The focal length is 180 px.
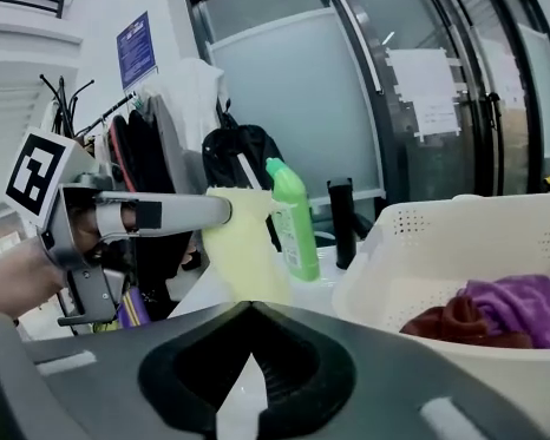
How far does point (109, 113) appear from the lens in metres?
0.62

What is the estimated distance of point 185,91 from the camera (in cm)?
56.9

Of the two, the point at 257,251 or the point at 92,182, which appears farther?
the point at 257,251

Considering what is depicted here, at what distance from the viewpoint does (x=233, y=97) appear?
1.01m

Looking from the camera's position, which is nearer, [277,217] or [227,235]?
[227,235]

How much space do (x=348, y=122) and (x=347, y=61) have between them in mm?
383

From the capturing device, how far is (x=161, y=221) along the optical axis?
11.0 cm

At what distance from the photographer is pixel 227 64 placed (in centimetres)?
92.4

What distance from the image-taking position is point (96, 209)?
0.294 ft

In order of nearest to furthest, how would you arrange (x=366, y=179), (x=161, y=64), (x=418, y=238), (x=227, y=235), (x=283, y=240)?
(x=227, y=235) < (x=418, y=238) < (x=283, y=240) < (x=161, y=64) < (x=366, y=179)

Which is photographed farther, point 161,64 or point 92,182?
point 161,64

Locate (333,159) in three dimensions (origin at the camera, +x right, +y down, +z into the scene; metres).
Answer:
(0.374, -0.375, 1.080)

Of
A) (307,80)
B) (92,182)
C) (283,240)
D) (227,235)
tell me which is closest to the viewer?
(92,182)

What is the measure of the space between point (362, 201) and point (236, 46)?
1.37m

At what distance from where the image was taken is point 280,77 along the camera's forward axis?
3.046 feet

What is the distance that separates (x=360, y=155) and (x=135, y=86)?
143.6cm

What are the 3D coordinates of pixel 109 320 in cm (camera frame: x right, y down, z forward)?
(-12.8, 8.3, 9.6)

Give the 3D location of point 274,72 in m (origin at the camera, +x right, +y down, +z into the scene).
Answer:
(0.020, -0.917, 0.920)

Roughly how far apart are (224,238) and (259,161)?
19.10 inches

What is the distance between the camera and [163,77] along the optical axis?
0.56 metres

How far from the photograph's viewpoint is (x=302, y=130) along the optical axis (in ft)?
3.41

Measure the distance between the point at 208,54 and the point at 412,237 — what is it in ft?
4.76

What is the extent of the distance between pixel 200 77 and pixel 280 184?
0.64m
